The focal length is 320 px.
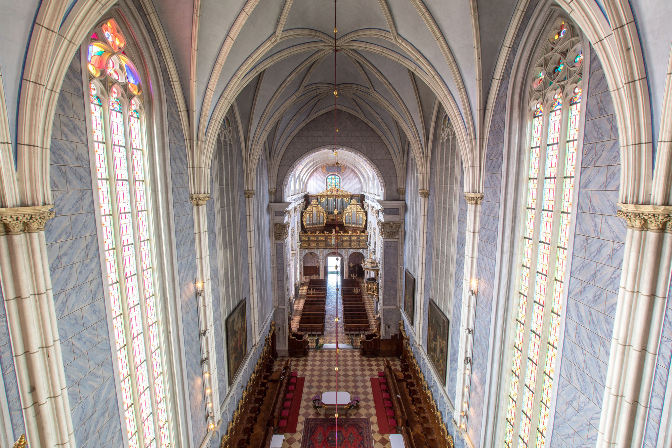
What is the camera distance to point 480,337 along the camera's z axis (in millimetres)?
9555

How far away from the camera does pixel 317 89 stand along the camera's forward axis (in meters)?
16.6

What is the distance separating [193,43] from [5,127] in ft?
16.1

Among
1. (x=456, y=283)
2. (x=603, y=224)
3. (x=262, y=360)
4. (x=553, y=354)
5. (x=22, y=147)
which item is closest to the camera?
(x=22, y=147)

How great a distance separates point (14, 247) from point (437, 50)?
9.99 meters

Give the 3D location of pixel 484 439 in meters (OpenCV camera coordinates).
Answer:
(4.12, 6.01, 9.02)

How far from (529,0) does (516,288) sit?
6.48 m

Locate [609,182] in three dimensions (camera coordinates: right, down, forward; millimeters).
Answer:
(4500, -676, 5336)

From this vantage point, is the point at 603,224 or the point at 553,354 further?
the point at 553,354

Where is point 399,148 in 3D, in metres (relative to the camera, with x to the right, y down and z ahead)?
(3.87, -4.62, 19.77)

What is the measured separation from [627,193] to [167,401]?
10.5 m

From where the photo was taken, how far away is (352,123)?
20.4m

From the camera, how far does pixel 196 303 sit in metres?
9.56

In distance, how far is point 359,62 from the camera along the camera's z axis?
14188 millimetres

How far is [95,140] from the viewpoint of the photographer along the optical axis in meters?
6.05

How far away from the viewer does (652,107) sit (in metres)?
4.43

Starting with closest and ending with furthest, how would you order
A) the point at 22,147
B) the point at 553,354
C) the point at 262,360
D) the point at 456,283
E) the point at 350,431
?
1. the point at 22,147
2. the point at 553,354
3. the point at 456,283
4. the point at 350,431
5. the point at 262,360

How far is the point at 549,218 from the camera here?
7062 millimetres

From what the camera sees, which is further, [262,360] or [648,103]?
[262,360]

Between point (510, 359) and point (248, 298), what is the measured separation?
11221mm

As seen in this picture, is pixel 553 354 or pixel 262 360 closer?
pixel 553 354

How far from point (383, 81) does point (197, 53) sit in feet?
27.5

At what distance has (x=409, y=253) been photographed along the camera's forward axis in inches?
745
